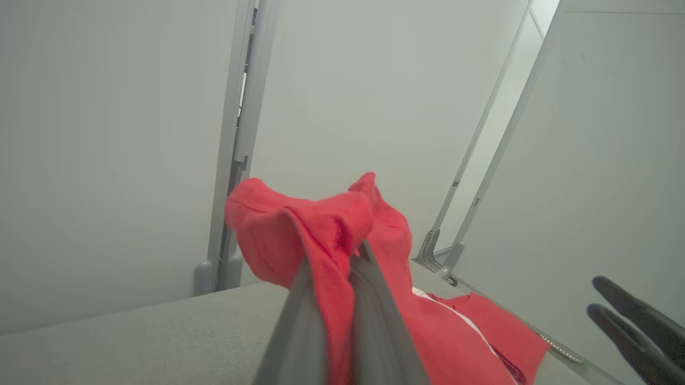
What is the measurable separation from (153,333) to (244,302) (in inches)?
3.85

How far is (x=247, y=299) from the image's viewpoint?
336mm

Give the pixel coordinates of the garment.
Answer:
(321, 225)

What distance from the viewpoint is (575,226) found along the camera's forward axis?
2.317 feet

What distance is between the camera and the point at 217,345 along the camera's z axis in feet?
0.862

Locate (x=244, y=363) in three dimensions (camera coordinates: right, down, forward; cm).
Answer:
(-9.5, 15.5, 25.2)

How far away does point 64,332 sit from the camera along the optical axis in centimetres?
23.4

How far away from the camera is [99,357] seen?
221mm

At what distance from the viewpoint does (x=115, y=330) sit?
9.86 inches

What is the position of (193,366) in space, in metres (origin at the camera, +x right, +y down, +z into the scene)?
(-0.136, 0.149, 0.236)

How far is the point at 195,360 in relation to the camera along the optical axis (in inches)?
9.51

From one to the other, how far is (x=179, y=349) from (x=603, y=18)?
1129 mm

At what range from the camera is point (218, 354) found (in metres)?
0.253
